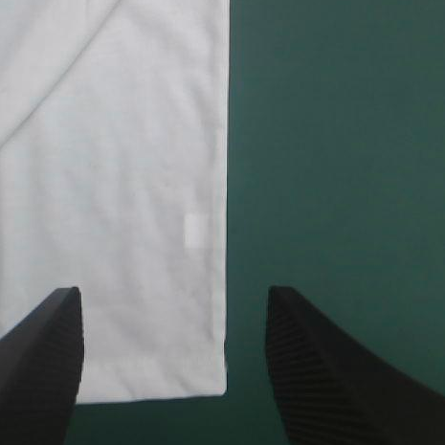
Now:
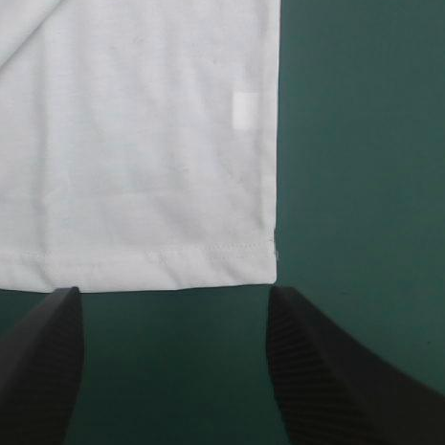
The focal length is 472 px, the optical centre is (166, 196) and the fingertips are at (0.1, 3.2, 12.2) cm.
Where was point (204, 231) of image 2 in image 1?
[157, 344]
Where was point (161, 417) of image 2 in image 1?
out of view
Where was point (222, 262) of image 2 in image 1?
[175, 374]
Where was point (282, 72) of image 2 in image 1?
[230, 195]
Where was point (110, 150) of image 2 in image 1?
[67, 268]
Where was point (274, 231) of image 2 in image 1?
[223, 344]
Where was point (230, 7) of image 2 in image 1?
[180, 135]
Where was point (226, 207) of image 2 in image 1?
[178, 320]
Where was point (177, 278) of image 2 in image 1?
[132, 389]
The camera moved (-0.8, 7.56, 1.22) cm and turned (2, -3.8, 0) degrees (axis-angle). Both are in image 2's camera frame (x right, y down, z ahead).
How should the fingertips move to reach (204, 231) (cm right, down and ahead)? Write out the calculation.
Match in image 1: (157, 344)
Lens distortion: small
Corrected for the turn = (157, 344) rotated by (-2, 3.8, 0) degrees = (188, 362)
Disparity in y = 362 - 231 = 131 px
Pixels from centre = 362 - 196 = 166 px
Depth = (focal length * move down - pixels from centre * move ahead) / disparity = (472 * 7.56 - 166 * 1.22) / 131 = (3568.32 - 202.52) / 131 = 3365.8 / 131 = 25.7 cm
Right of the camera = (x - centre x) * depth / focal length = (204 - 166) * 25.7 / 472 = 2.1 cm
Down from the camera = (y - centre y) * depth / focal length = (231 - 196) * 25.7 / 472 = 1.9 cm
From the fingertips = (right, down, depth) - fingertips = (2.1, 1.9, 25.7) - (0.1, 3.2, 12.2) = (2.0, -1.3, 13.5) cm
Between the fingers? no
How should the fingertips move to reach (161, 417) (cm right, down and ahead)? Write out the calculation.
Match in image 1: out of view, so can't triangulate
Depth by eye ~ 25.7 cm
Right of the camera = (x - centre x) * depth / focal length = (161 - 166) * 25.7 / 472 = -0.3 cm
Down from the camera = (y - centre y) * depth / focal length = (417 - 196) * 25.7 / 472 = 12.0 cm
From the fingertips = (right, down, depth) - fingertips = (-0.3, 12.0, 25.7) - (0.1, 3.2, 12.2) = (-0.4, 8.8, 13.5) cm
Between the fingers? no
